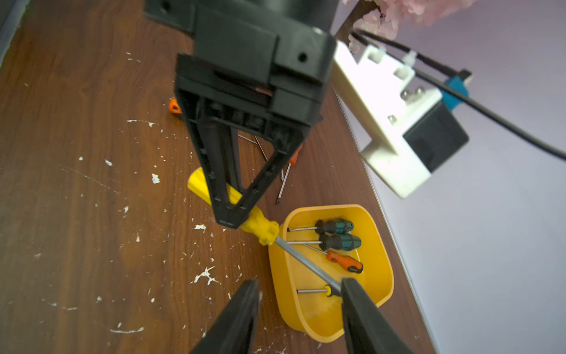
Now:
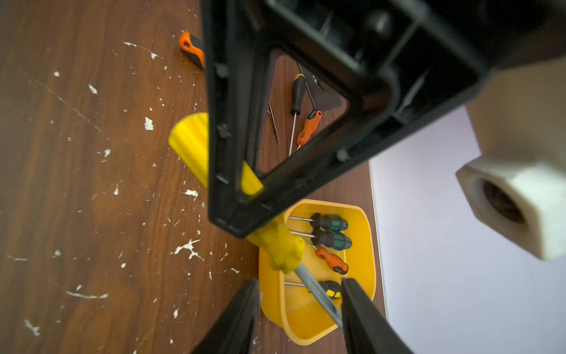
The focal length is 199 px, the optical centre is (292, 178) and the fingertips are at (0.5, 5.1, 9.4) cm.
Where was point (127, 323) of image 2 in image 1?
[163, 350]
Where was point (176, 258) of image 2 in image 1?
[196, 286]
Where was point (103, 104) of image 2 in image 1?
[118, 172]
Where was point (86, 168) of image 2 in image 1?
[112, 225]
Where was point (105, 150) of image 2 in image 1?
[124, 208]
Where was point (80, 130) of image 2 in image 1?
[103, 196]
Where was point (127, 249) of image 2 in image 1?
[154, 286]
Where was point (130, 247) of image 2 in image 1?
[156, 284]
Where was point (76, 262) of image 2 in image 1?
[114, 303]
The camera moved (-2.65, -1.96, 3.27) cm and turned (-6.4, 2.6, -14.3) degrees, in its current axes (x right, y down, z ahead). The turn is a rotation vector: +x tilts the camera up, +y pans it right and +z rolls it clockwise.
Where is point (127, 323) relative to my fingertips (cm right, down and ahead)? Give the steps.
Match in image 1: (163, 350)
Lens distortion: small
With the camera's turn undone = (163, 350) rotated by (6.4, -2.6, 14.3) degrees = (126, 284)
Parallax in y = 284 - 323 = -39 px
Pixels from centre = 284 - 178 = 106 px
Depth = (focal length · move down - pixels from centre · move ahead) / parallax = (199 · (-1.96) - 106 · 3.27) / (-39) = (-390.04 - 346.62) / (-39) = -736.66 / (-39) = 18.9 cm
Right of the camera ≈ -15.8 cm
Down from the camera ≈ 12.9 cm
Offset = (right, down, depth) - fingertips = (-15.8, 12.9, 18.9) - (0.5, 5.1, 9.4) = (-16.3, 7.8, 9.5) cm
Would the fingertips close on that exact spot? no
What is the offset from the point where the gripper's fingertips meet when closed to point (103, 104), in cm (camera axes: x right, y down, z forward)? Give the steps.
Match in image 1: (118, 172)
Lens distortion: small
With the camera's turn undone = (118, 172) rotated by (6.4, -2.6, 14.3) degrees = (108, 102)
Parallax in x = 108 - 103 = 5 px, too small to triangulate
Estimated depth ≈ 20.8 cm
Right of the camera ≈ -19.9 cm
Down from the camera ≈ -7.2 cm
Offset = (right, down, depth) - fingertips = (-19.9, -7.2, 20.8) - (0.5, 5.1, 9.4) = (-20.4, -12.3, 11.4) cm
Would the fingertips close on that exact spot? no
